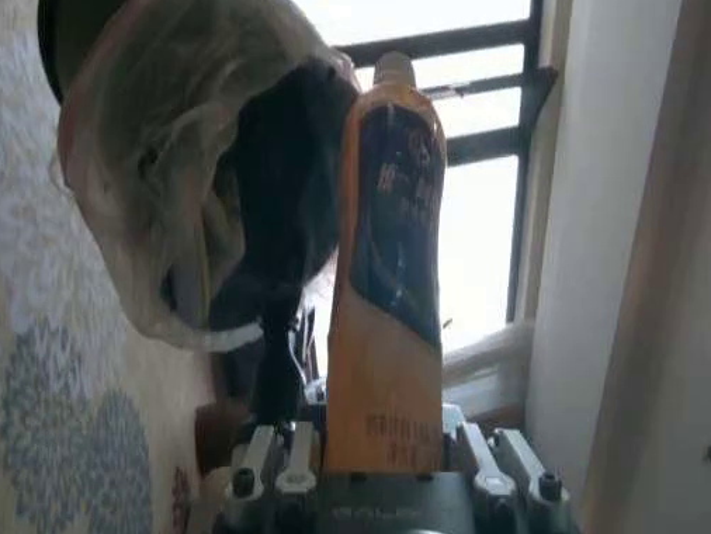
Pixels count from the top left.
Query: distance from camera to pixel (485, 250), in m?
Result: Somewhere near 3.804 m.
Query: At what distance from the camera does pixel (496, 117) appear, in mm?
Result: That's 3339 mm.
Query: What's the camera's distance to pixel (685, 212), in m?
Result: It's about 2.314 m away.
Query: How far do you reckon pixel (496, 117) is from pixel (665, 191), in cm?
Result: My estimate is 126.5 cm.
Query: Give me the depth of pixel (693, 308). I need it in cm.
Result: Approximately 232.8 cm.
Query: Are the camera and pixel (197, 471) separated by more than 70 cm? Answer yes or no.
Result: yes
